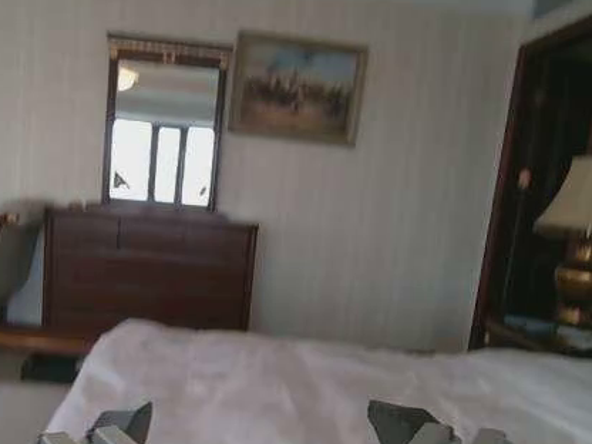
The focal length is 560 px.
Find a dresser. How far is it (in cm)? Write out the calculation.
Pixel: (171, 266)
Edges: (44, 266), (252, 273)
Apparent size = sqrt((252 - 44)^2 + (273 - 266)^2) = 208 px
Real size: about 113.3 cm
Distance = focal length * real size / apparent size = 560 * 113.3 / 208 = 305.0 cm
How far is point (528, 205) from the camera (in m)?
3.436
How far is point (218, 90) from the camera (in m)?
3.362
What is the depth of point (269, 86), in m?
3.399
